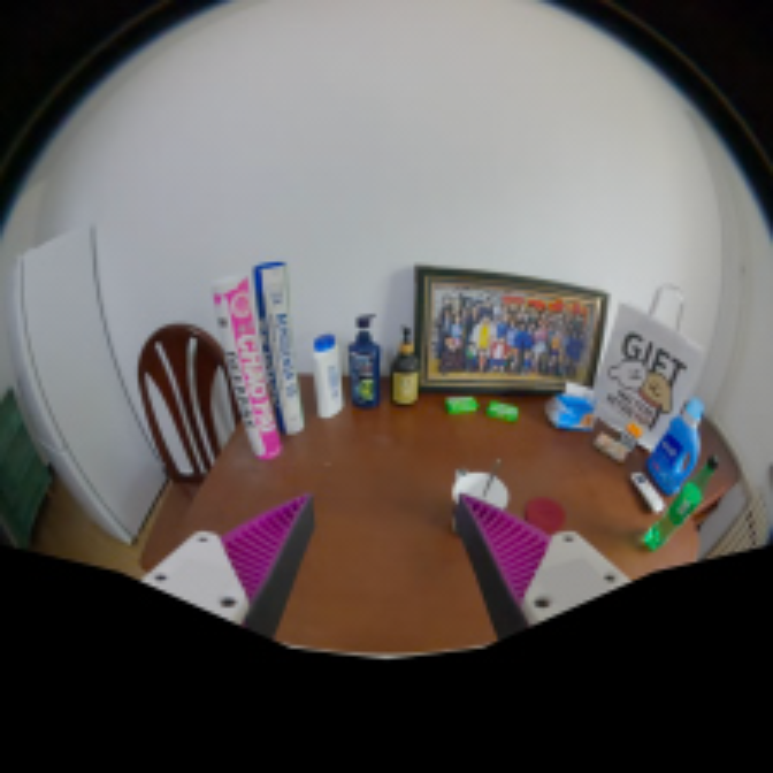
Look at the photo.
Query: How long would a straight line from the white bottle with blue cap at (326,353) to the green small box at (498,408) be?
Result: Approximately 46.8 cm.
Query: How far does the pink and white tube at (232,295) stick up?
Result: Approximately 38.6 cm.
